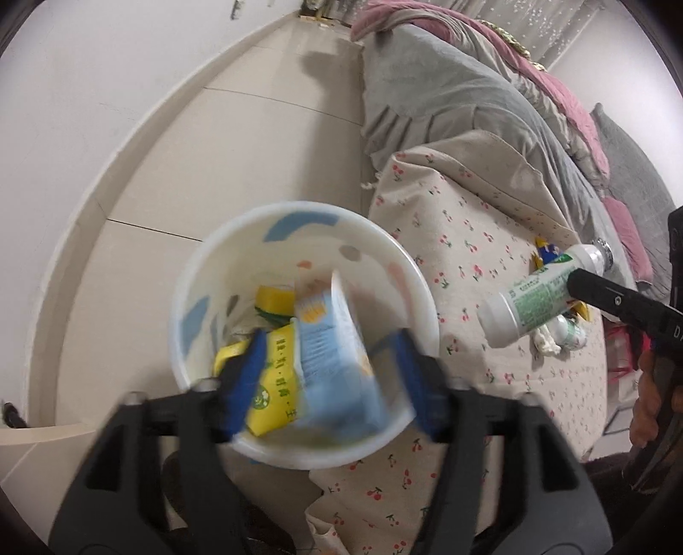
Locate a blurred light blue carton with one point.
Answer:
[337,354]

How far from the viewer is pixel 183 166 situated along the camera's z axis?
51.8 cm

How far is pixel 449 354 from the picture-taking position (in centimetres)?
17.4

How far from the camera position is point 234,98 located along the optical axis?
0.68m

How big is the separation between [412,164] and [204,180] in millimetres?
461

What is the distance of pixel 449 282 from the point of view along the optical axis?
0.654 ft

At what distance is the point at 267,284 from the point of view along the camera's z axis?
0.942 ft

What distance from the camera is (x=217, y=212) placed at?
50.3 cm

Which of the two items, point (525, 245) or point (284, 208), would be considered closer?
point (284, 208)

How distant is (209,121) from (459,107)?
2.144ft

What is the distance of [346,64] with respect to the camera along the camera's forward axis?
3.609 feet

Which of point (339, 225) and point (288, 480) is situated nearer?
point (339, 225)

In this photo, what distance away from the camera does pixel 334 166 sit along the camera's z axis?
67.3 cm

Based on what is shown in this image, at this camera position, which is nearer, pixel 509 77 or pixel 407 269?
pixel 407 269

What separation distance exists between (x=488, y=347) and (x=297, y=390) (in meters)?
0.16

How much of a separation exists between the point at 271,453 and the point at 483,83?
44.7cm

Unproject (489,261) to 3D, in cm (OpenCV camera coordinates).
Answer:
(16.5, -0.9, 23.9)

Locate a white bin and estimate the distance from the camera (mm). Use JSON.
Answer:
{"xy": [386, 252], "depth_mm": 202}

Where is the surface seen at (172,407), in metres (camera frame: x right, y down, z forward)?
(-0.049, 0.043, 0.063)
